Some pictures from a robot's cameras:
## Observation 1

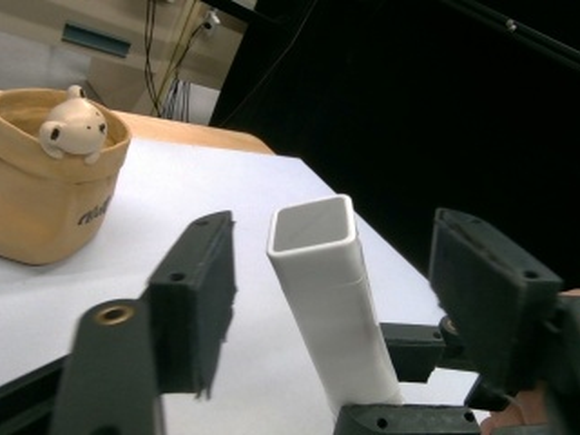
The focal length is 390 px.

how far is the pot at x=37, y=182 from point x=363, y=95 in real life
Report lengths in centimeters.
129.2 cm.
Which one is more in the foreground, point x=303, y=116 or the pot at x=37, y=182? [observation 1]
The pot at x=37, y=182.
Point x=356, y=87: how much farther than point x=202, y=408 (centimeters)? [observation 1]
117.5 cm.
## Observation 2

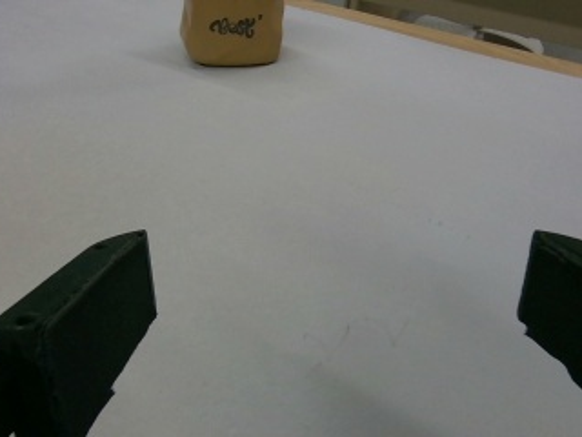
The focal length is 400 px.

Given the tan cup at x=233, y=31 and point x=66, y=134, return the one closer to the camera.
Point x=66, y=134.
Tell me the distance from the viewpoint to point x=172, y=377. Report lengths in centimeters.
14.0 cm.
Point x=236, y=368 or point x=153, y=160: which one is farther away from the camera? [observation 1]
Point x=153, y=160.
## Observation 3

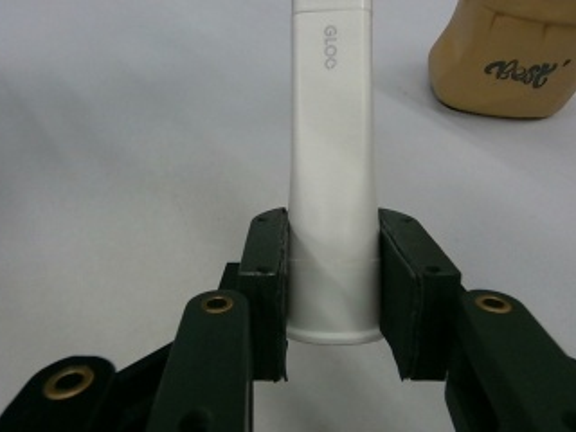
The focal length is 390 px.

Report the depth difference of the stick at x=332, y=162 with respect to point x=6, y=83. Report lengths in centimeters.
-18.5 cm.
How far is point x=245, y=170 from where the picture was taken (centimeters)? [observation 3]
20.5 cm.
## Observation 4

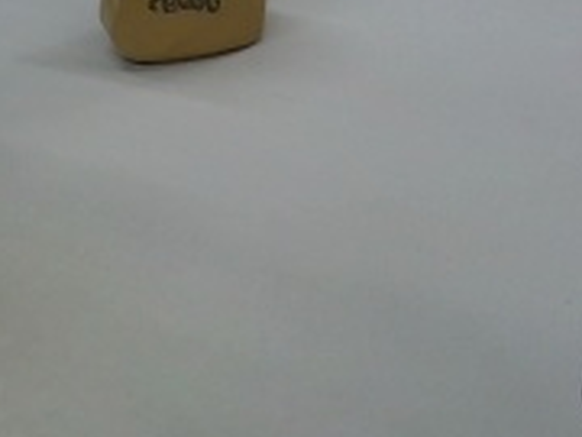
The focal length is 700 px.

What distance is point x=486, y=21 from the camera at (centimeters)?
34.9 cm.
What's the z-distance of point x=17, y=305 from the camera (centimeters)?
21.9 cm.
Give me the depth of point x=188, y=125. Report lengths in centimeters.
29.5 cm.
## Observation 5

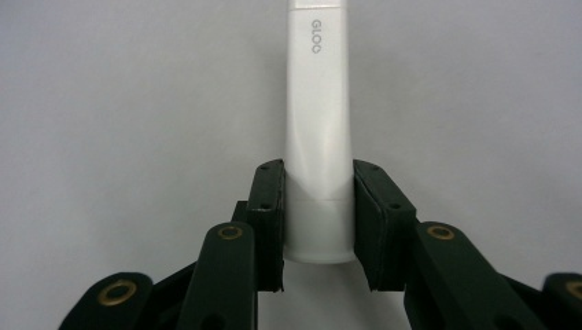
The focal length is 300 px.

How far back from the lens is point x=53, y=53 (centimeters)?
13.9 cm.
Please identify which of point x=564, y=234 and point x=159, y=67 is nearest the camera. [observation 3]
Point x=564, y=234.
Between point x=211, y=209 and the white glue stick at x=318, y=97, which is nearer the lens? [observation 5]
The white glue stick at x=318, y=97.
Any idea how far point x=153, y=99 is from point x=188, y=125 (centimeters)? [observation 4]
2.9 cm.
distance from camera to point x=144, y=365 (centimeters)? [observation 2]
14.2 cm.
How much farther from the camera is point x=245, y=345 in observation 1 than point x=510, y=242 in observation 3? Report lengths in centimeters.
8.6 cm.
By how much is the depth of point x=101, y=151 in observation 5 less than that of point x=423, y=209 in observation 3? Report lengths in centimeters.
5.9 cm.
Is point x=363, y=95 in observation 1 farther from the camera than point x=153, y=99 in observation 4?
Yes.
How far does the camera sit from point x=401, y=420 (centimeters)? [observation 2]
13.2 cm.
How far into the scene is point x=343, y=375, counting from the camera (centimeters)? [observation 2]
14.2 cm.
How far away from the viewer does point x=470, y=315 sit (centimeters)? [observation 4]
21.2 cm.
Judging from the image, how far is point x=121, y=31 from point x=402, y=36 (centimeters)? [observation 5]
13.1 cm.
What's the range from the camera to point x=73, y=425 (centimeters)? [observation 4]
18.5 cm.
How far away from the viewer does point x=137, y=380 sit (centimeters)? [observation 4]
19.6 cm.
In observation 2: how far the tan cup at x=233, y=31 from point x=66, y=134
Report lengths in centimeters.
13.6 cm.
